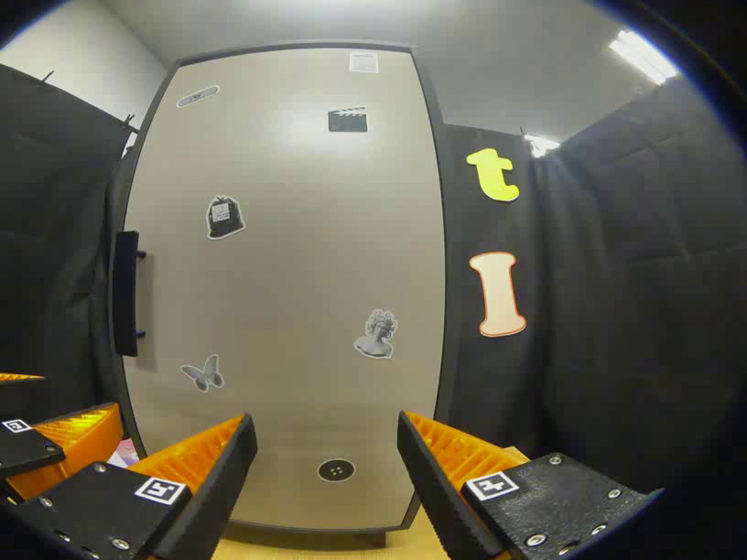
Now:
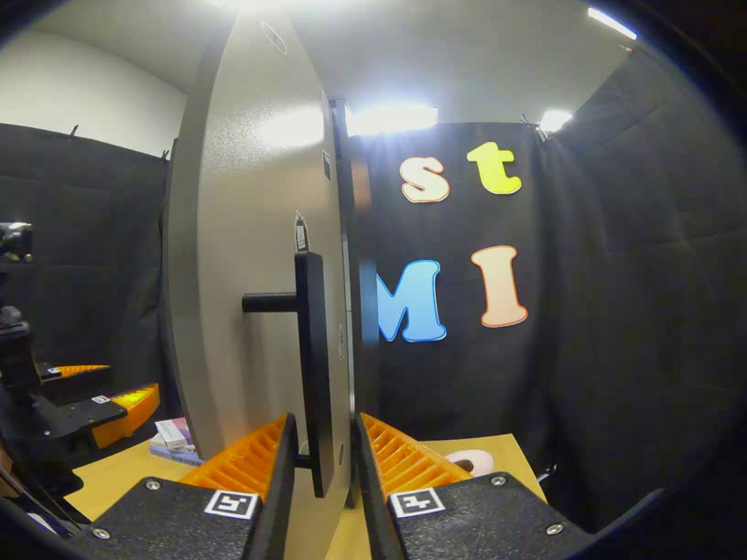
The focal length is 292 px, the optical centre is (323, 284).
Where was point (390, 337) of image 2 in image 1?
hidden
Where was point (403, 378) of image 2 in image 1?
hidden
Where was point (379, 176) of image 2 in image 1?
hidden
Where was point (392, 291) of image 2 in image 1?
hidden
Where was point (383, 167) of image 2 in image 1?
hidden
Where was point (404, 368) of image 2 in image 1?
hidden
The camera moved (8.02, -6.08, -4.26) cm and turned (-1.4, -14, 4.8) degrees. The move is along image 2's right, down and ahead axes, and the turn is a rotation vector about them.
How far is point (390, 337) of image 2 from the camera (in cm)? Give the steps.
In image 1: hidden, so can't triangulate
Estimated depth ≈ 89.1 cm
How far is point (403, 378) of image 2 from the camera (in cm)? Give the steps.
In image 1: hidden, so can't triangulate
Estimated depth ≈ 84.7 cm
